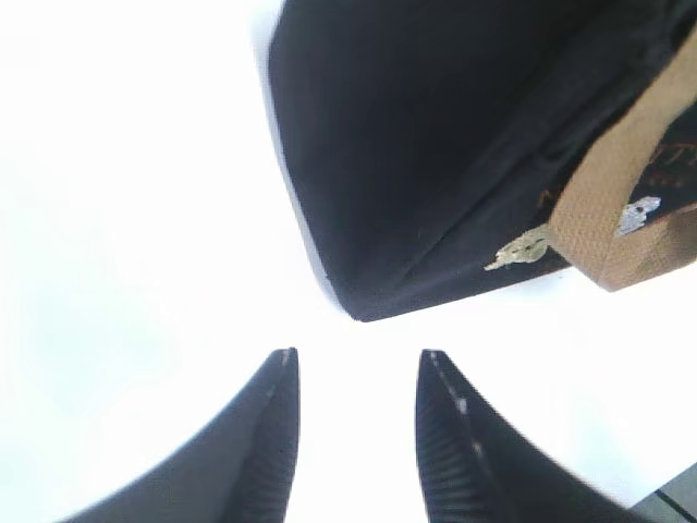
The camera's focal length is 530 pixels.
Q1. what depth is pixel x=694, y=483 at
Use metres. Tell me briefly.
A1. Estimated at 0.302 metres.

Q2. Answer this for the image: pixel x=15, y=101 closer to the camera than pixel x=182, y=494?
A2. No.

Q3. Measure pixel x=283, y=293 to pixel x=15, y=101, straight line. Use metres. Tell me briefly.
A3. Best guess: 0.154 metres.

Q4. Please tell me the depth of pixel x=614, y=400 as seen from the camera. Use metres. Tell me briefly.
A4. Around 0.301 metres.

